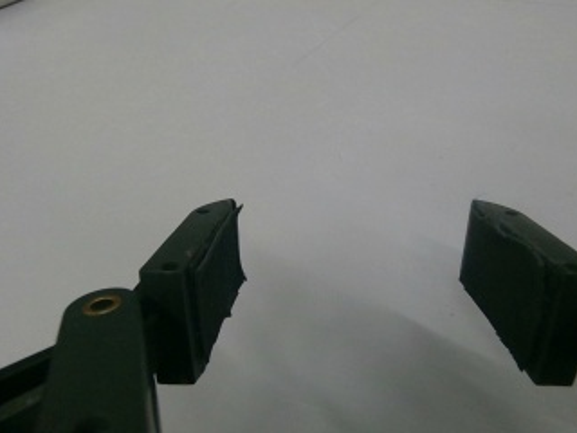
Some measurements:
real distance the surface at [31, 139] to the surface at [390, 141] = 20.1cm.
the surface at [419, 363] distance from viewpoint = 11.1cm.
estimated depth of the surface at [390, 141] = 17.9cm.
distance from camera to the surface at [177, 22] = 32.5cm.
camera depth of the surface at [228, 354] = 12.4cm.
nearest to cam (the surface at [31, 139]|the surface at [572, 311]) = The surface at [572, 311].
